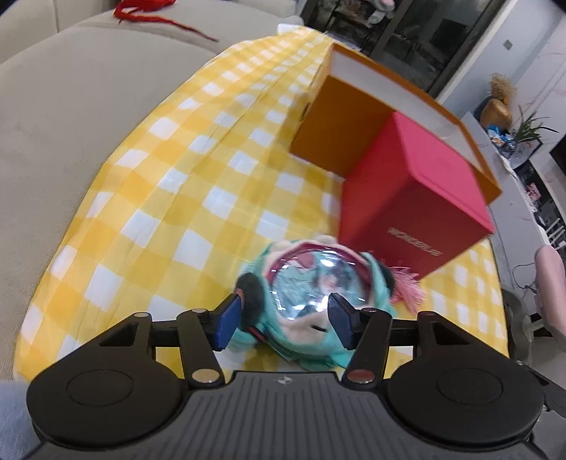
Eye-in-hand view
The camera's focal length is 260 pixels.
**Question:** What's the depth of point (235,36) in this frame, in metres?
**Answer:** 0.532

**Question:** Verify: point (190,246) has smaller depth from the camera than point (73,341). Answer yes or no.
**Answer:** No

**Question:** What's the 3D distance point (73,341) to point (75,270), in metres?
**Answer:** 0.057

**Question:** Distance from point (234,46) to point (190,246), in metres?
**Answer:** 0.466

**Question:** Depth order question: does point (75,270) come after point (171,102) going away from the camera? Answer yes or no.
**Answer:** No

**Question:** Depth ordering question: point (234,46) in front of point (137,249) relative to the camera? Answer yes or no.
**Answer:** No

